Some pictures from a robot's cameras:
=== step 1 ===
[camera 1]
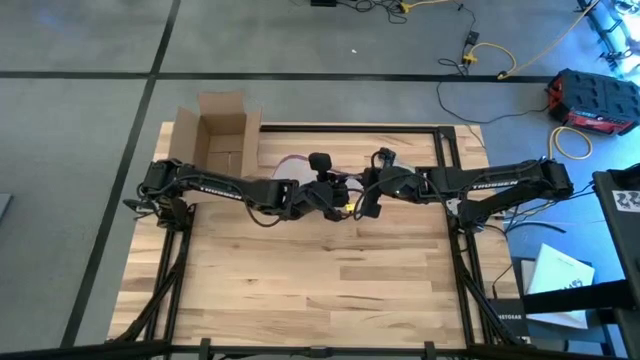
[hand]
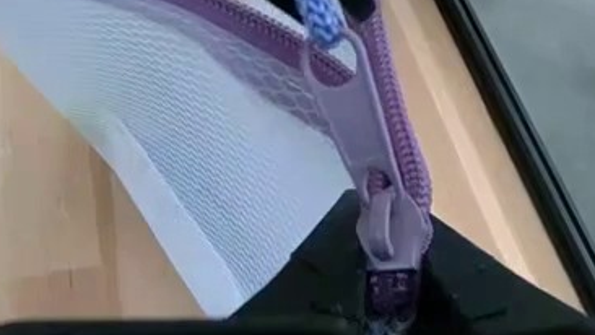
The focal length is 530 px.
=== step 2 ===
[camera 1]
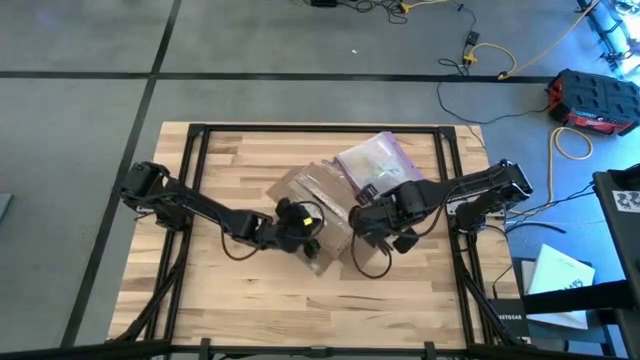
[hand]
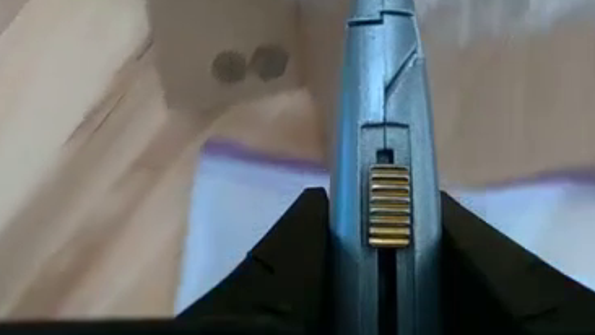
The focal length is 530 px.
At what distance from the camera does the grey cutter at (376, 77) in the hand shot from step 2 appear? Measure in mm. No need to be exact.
86
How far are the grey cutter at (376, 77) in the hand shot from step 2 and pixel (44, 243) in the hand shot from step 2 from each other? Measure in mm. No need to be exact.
278
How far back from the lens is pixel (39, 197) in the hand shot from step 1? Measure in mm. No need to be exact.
290
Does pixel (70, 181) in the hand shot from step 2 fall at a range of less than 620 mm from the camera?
Yes.
